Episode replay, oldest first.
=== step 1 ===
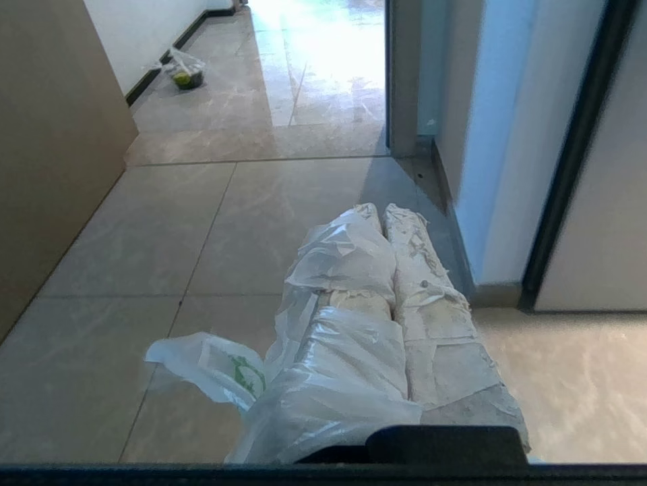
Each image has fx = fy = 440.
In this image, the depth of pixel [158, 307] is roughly 1.07 m.
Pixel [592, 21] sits 0.59 m from the camera.
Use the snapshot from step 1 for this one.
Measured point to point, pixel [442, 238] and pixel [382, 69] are 1.19 m apart.
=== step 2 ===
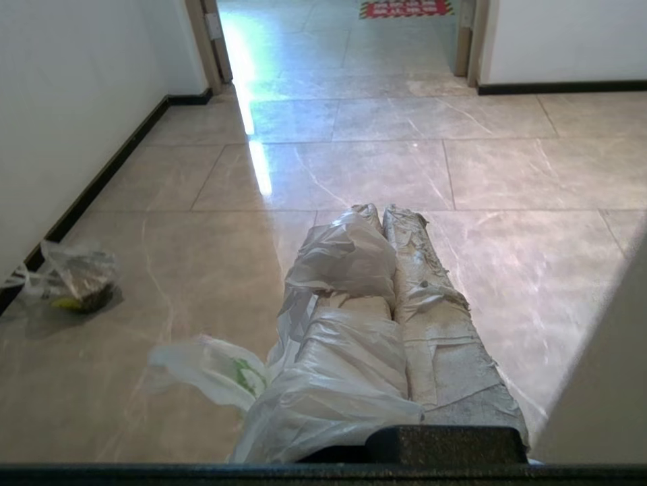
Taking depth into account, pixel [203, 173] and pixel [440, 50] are 1.39 m apart.
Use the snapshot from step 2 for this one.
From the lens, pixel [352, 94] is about 1.86 m away.
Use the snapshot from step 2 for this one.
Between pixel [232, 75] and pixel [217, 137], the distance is 0.62 m.
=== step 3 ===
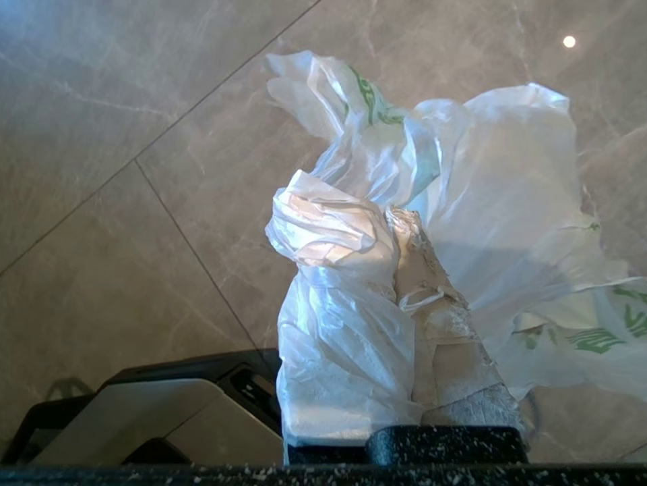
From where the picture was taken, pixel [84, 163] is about 0.78 m away.
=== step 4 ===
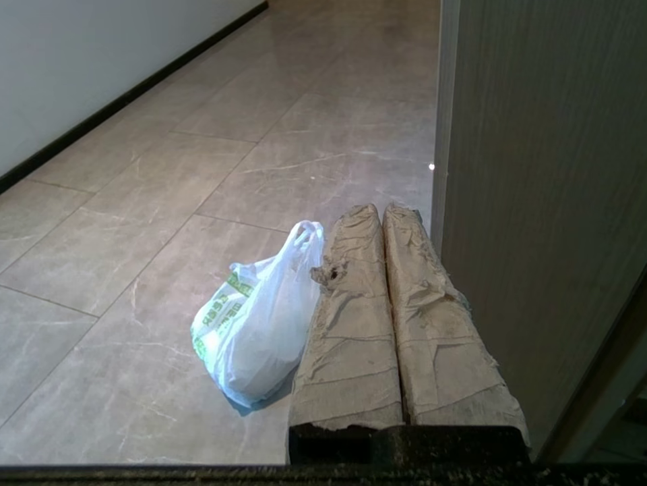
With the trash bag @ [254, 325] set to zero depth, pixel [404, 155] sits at 0.63 m.
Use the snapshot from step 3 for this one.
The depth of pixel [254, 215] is 0.71 m.
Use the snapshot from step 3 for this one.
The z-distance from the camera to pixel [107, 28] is 0.76 m.
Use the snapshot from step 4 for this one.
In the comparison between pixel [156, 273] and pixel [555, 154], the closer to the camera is pixel [555, 154].
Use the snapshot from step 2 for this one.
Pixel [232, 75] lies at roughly 2.16 m from the camera.
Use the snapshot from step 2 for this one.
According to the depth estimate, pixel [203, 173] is 1.52 m from the camera.
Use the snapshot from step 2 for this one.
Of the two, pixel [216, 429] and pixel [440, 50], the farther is pixel [440, 50].
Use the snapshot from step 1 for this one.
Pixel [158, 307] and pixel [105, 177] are 0.61 m apart.
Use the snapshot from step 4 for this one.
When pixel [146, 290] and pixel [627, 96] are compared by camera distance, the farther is pixel [146, 290].
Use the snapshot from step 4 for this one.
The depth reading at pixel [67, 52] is 1.66 m.
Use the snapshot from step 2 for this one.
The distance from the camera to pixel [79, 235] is 1.33 m.
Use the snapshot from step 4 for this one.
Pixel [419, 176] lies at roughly 1.33 m from the camera.
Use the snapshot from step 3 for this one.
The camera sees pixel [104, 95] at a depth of 0.77 m.
